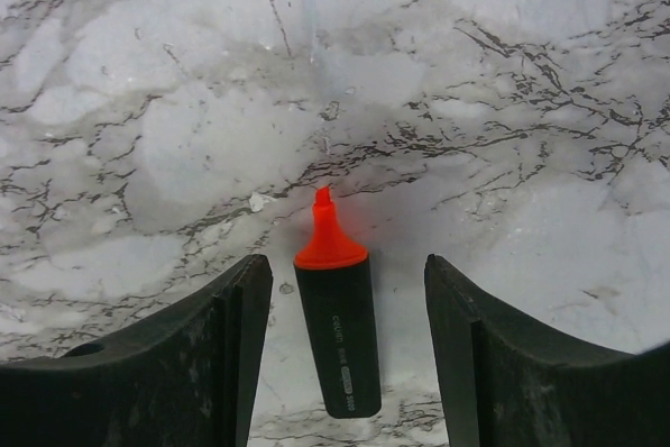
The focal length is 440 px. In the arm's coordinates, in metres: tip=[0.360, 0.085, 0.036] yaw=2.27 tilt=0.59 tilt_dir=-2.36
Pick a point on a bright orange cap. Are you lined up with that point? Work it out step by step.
Bright orange cap: at (330, 248)
Going straight down, the gripper lands at: (347, 259)
Error right in the picture ~ -0.006 m
Error up in the picture ~ 0.004 m
Picture right, in the arm's axes = (cos(yaw), sin(yaw)) = (cos(2.27), sin(2.27)) = (-0.644, 0.765)
Picture up, in the arm's axes = (-sin(yaw), cos(yaw)) = (-0.765, -0.644)
Move = error right * picture right + error up * picture up = -0.006 * (-0.644, 0.765) + 0.004 * (-0.765, -0.644) = (0.001, -0.007) m
New position = tip + move = (0.360, 0.085) + (0.001, -0.007) = (0.361, 0.078) m
Length of the move = sqrt(0.001**2 + (-0.007)**2) = 0.007 m
Lined up (within 0.02 m)? 0.007 < 0.02, so yes
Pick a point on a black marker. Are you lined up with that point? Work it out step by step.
Black marker: at (332, 271)
Going straight down, the gripper lands at: (347, 259)
Error right in the picture ~ -0.005 m
Error up in the picture ~ -0.004 m
Picture right, in the arm's axes = (cos(yaw), sin(yaw)) = (cos(2.27), sin(2.27)) = (-0.644, 0.765)
Picture up, in the arm's axes = (-sin(yaw), cos(yaw)) = (-0.765, -0.644)
Move = error right * picture right + error up * picture up = -0.005 * (-0.644, 0.765) + (-0.004) * (-0.765, -0.644) = (0.006, -0.001) m
New position = tip + move = (0.360, 0.085) + (0.006, -0.001) = (0.366, 0.084) m
Length of the move = sqrt(0.006**2 + (-0.001)**2) = 0.006 m
Lined up (within 0.02 m)? 0.006 < 0.02, so yes
